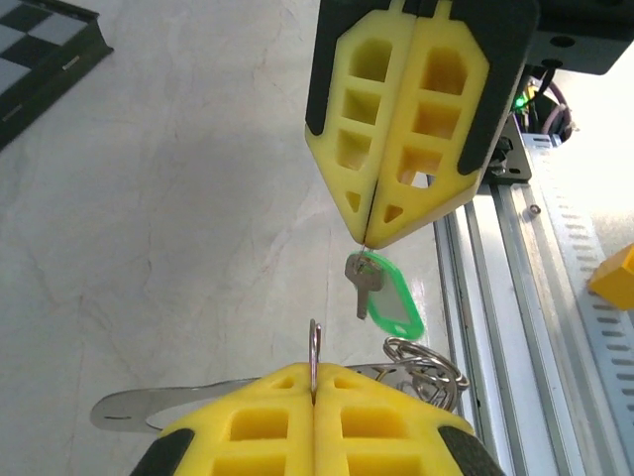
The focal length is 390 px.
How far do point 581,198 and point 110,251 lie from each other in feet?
1.42

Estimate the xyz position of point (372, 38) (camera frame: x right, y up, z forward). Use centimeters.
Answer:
(1.6, 5.1, 9.7)

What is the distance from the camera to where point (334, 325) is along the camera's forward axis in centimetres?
29.4

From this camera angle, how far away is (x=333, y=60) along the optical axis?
4.09 inches

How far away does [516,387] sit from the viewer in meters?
0.28

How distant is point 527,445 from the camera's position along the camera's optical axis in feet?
0.85

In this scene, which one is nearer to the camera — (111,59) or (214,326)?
(214,326)

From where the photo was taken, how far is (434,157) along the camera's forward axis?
102 mm

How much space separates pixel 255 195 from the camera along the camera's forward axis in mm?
349

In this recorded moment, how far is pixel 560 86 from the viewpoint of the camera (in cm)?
45.8

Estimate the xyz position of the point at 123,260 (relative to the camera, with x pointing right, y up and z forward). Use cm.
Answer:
(-15.0, -1.7, 30.9)

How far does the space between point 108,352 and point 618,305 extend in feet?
1.30

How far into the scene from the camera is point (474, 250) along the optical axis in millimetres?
337

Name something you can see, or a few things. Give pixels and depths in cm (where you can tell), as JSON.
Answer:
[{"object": "desk", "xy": [179, 198], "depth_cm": 34.2}, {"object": "green key", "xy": [381, 292]}]

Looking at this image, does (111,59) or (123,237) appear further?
(111,59)

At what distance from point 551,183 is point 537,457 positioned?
0.817 feet

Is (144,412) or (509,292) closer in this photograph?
(144,412)

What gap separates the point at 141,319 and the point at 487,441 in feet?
0.85
